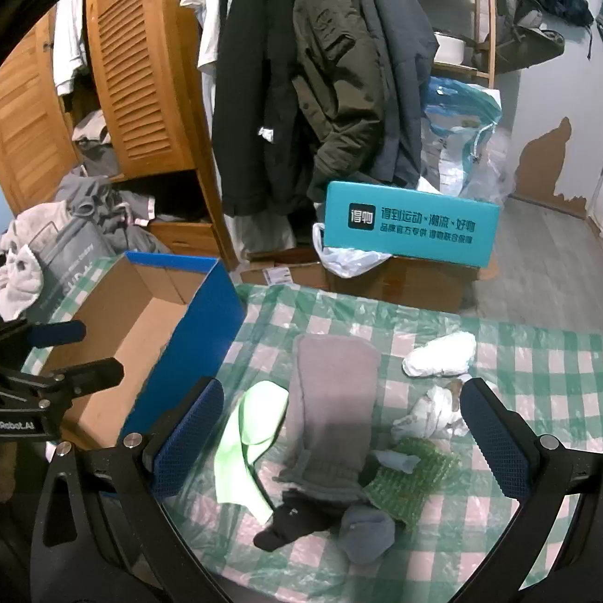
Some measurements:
Q: Would the balled white sock at (442, 357) make it through a 10 cm-wide passage? (Y/N)
A: Y
Q: how far away is the green-and-white checked tablecloth at (563, 371) from the camera in this shot
No need to be exact.
A: 31 cm
Q: Next: the long grey sock at (331, 404) or the teal box at (410, 222), which is closer to the camera?
A: The long grey sock
Q: camera to the balled white sock at (442, 357) distance pls
No need to be exact.
A: 32 cm
